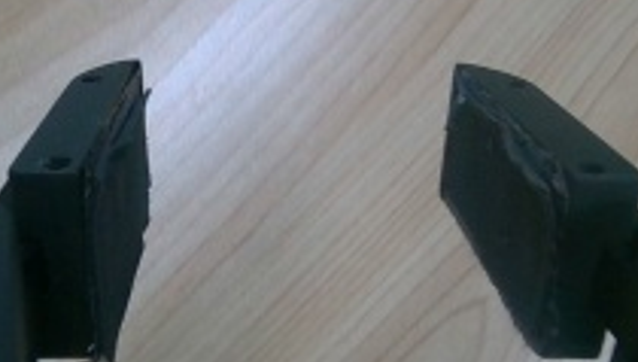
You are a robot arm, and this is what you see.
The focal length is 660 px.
The nearer to the camera, of the spot at pixel (x=16, y=16) and the spot at pixel (x=612, y=287), is the spot at pixel (x=612, y=287).
The z-distance from the camera to the spot at pixel (x=487, y=193) is 10.2 cm.
Relative to the camera, the spot at pixel (x=259, y=305) sits at a depth of 16.3 cm.
From the viewpoint of this photo, the spot at pixel (x=439, y=339) is 17.2 cm away.
The vector from the spot at pixel (x=487, y=193) to the spot at pixel (x=521, y=129) has a length of 1.3 cm.
The spot at pixel (x=439, y=339) lies at a distance from the spot at pixel (x=612, y=287) of about 9.1 cm.
From where the picture was taken, the spot at pixel (x=521, y=129) is about 9.2 cm away.
The spot at pixel (x=77, y=138) has a depth from the camera of 8.2 cm.
